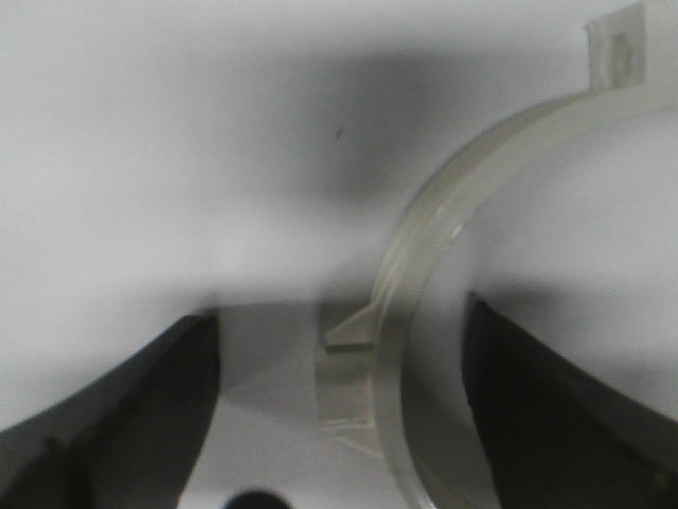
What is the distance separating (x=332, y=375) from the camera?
11.6 centimetres

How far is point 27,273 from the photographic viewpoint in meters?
0.120

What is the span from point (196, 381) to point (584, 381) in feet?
0.239

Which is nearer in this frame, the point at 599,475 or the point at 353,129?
the point at 599,475

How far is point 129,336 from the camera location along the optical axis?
12.3cm

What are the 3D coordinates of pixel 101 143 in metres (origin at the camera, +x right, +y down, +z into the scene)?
(-0.053, -0.019, 0.115)

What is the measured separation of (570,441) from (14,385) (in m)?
0.121

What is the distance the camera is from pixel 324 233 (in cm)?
12.0

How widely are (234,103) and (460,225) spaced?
0.056 meters

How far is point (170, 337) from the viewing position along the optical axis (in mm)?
103

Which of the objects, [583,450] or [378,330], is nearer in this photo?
[583,450]

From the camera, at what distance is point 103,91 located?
0.372 feet

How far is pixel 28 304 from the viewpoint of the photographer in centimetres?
12.1

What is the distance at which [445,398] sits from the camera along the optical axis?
0.129 m

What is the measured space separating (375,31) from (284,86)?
23 millimetres

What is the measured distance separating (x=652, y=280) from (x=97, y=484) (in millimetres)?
121

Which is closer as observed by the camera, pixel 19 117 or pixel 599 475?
pixel 599 475

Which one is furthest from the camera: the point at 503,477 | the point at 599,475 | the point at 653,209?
the point at 653,209

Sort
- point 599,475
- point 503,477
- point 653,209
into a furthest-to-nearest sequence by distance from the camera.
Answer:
point 653,209 → point 503,477 → point 599,475

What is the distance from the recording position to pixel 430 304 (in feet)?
0.406

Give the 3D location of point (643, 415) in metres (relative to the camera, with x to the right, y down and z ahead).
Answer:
(0.044, 0.027, 0.076)

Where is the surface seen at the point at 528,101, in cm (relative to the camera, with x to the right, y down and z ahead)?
(4.2, -2.9, 11.7)
